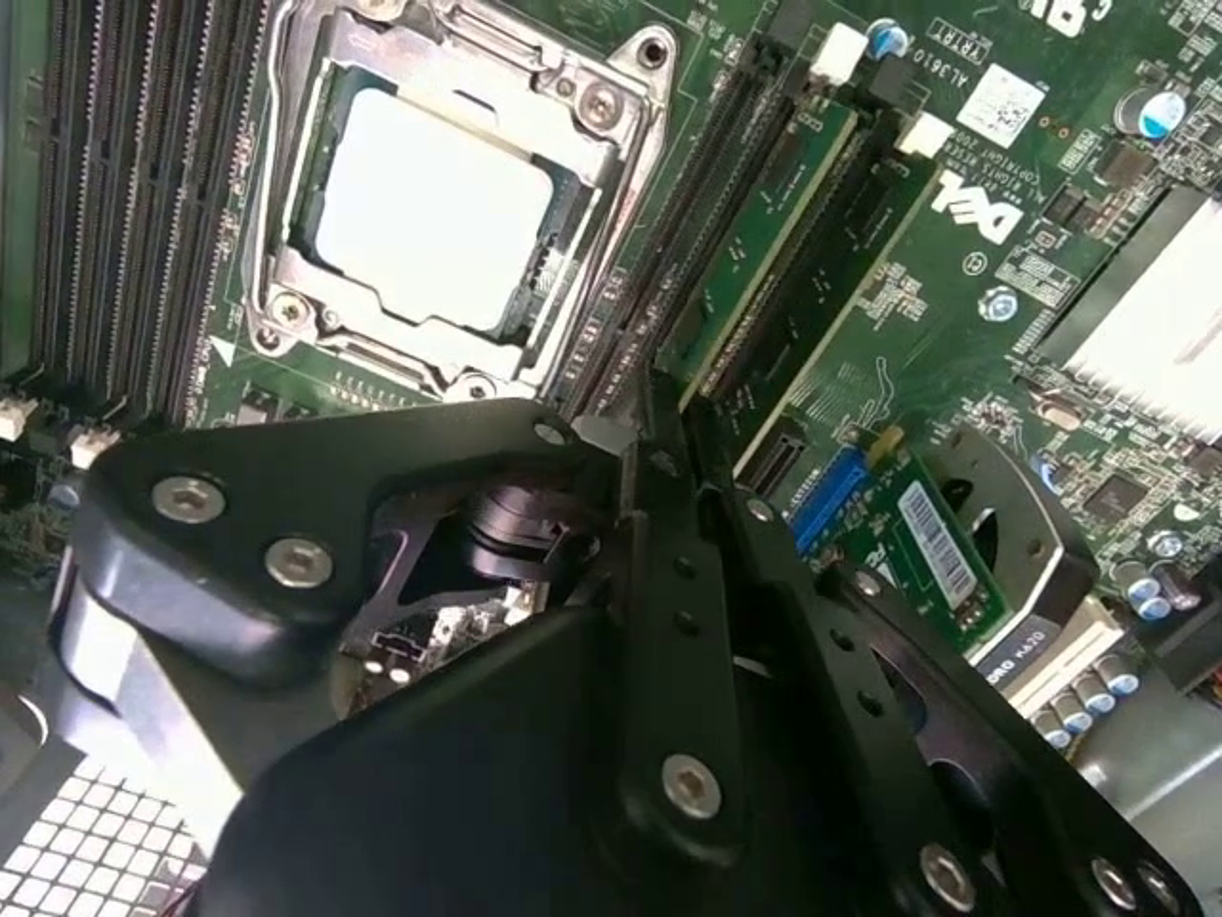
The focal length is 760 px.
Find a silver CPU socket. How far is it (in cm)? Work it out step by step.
Location: (461, 161)
Opposite edges: (264, 173), (631, 223)
Apparent span = √((631 − 264)² + (223 − 173)²) = 370 px
Real span ≈ 7.9 cm
Depth = focal length × real span ÷ apparent span = 760 × 7.9 ÷ 370 = 16.2 cm
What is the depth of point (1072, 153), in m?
0.15
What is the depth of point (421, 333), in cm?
17.4
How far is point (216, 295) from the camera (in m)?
0.18
